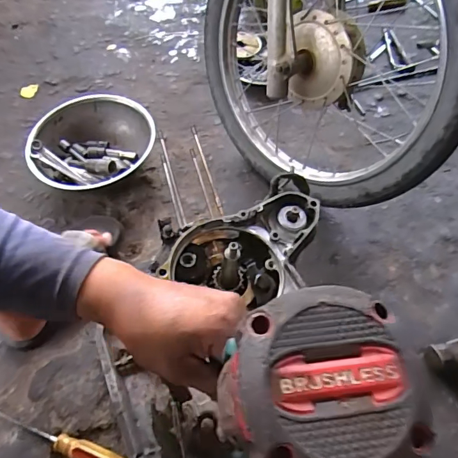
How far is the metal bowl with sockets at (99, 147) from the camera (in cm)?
94.8
